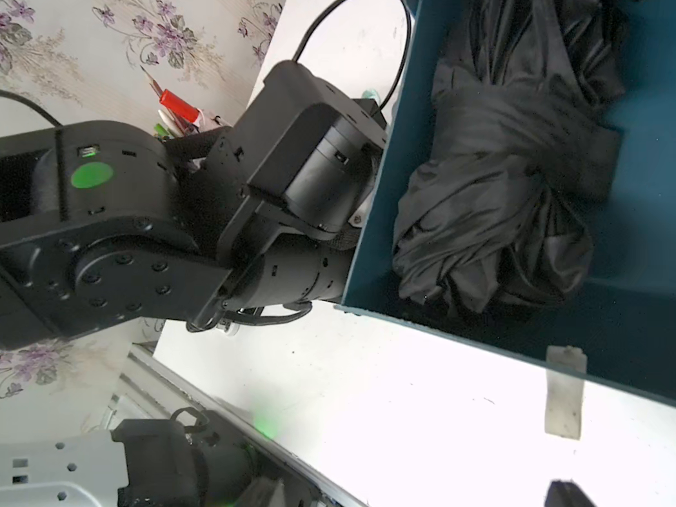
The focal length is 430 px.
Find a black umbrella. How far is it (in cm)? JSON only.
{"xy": [493, 237], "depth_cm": 16.4}
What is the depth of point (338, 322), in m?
0.444
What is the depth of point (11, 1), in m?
0.492
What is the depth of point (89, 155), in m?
0.175
